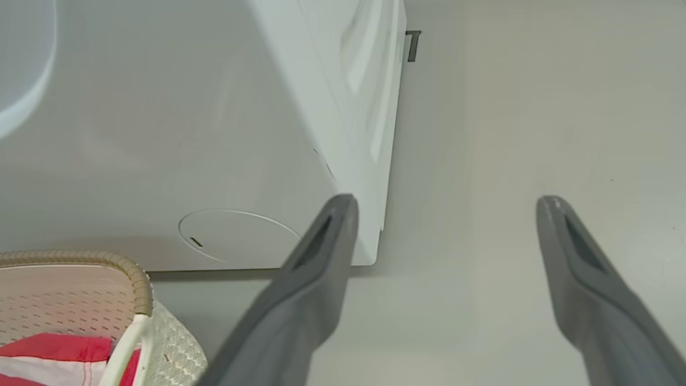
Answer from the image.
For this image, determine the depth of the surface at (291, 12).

About 26.2 cm

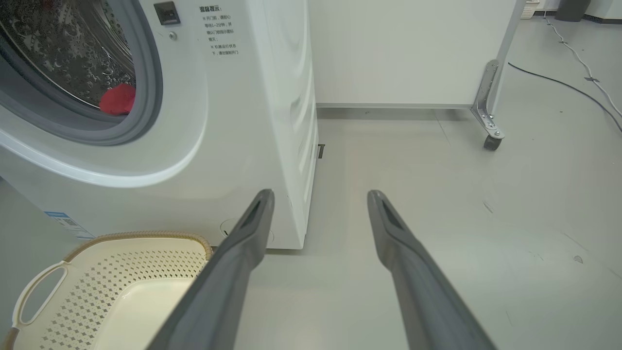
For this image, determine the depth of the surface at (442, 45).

About 71.2 cm

